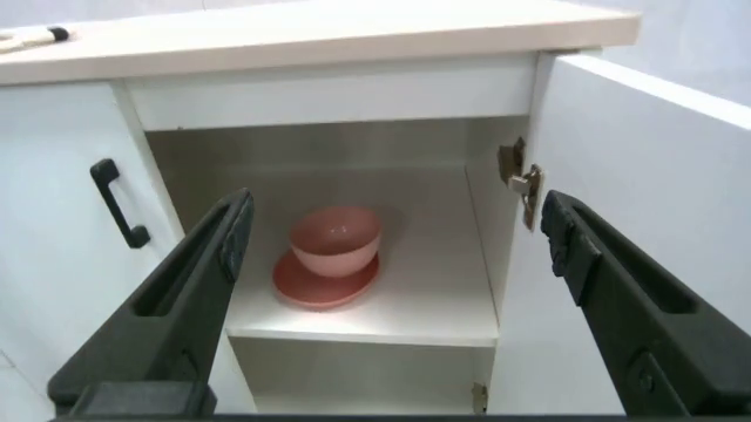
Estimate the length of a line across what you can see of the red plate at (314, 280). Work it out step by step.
Physical size ≈ 14.8 cm
Edge pixels: (273, 279), (369, 283)
Size in the image = sqrt((369 - 273)^2 + (283 - 279)^2) = 96 px
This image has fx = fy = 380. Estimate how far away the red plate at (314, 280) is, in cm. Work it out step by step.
Depth = focal length * physical size / size in the image = 380 * 14.8 / 96 = 58.6 cm
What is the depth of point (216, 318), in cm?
9.4
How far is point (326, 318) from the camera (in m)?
0.531
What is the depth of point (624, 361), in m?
0.083
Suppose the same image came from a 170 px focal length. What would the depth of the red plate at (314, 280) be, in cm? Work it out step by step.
Depth = focal length * physical size / size in the image = 170 * 14.8 / 96 = 26.2 cm
